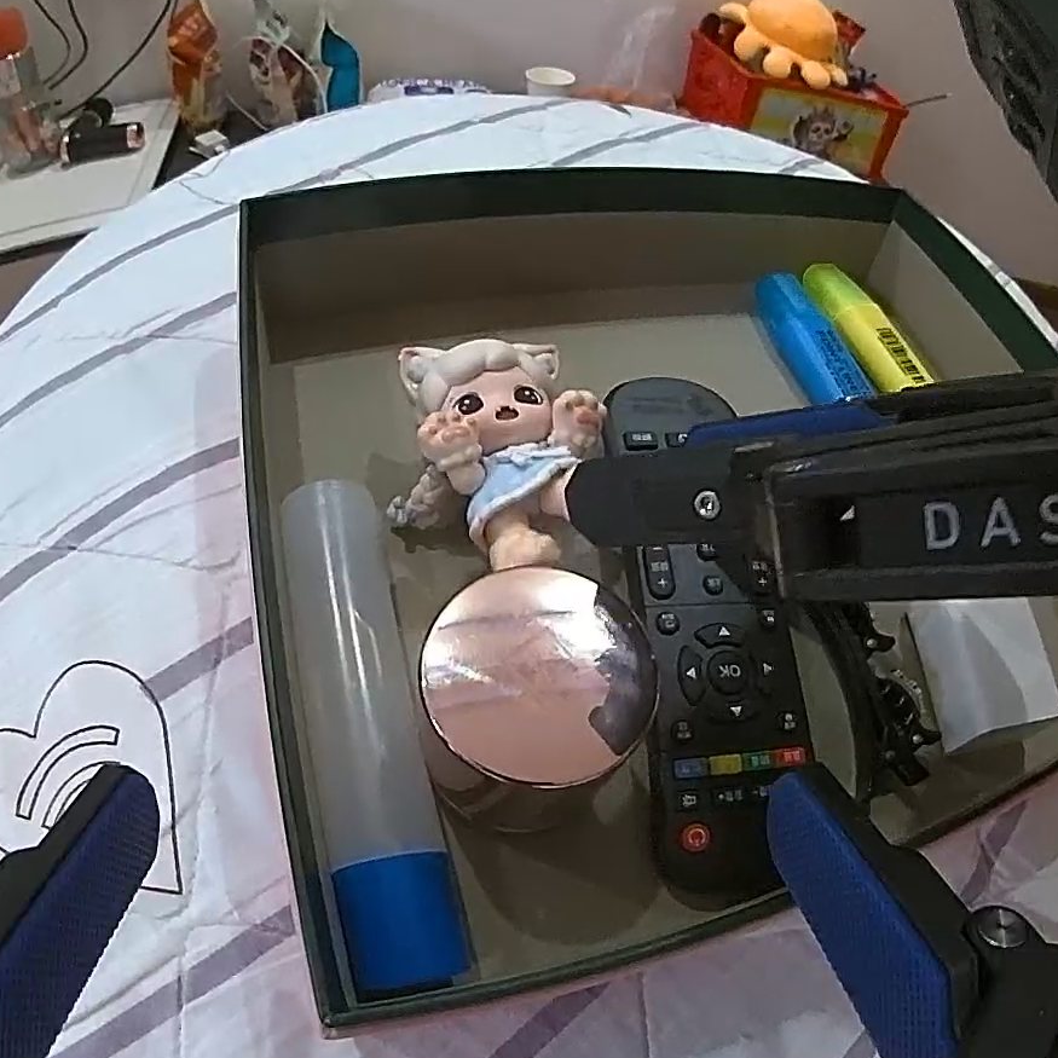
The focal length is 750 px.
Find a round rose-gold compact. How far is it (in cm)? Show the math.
Pixel: (537, 669)
Edge pixels: (427, 717), (654, 673)
Span in pixels = √((654 - 427)² + (717 - 673)²) = 231 px
Physical span ≈ 4.3 cm
Distance from the camera = focal length · physical span / span in pixels = 750 · 4.3 / 231 = 14.0 cm
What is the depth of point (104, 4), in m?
0.79
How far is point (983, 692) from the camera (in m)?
0.17
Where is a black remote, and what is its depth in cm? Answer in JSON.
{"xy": [732, 723], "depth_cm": 17.1}
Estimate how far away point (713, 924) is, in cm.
11.6
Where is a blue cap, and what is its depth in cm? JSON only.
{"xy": [397, 903], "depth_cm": 13.9}
